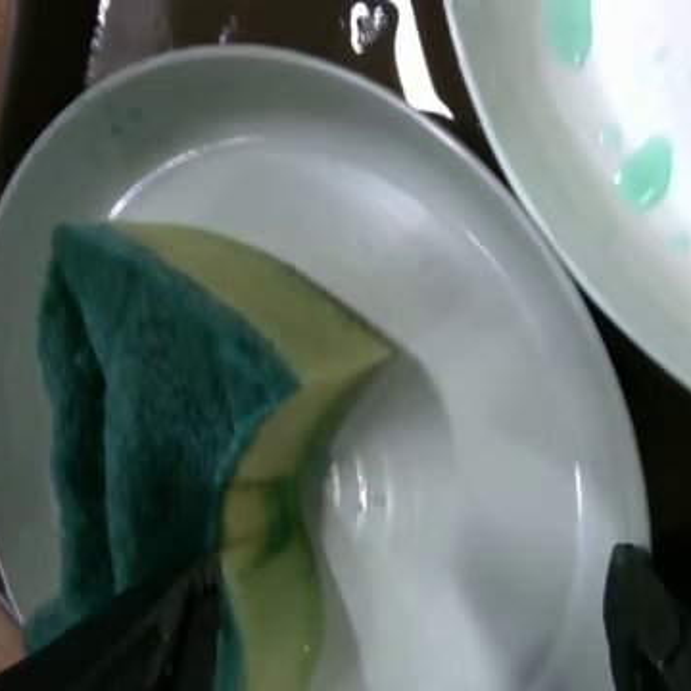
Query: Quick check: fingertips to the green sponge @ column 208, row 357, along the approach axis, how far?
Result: 29 mm.
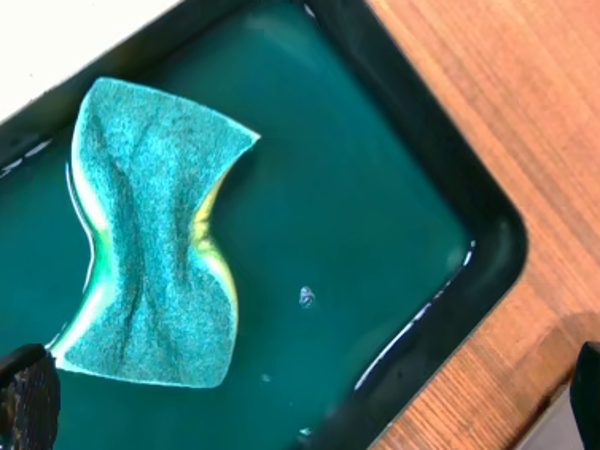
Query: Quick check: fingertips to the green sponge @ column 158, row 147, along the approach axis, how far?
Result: 113 mm.
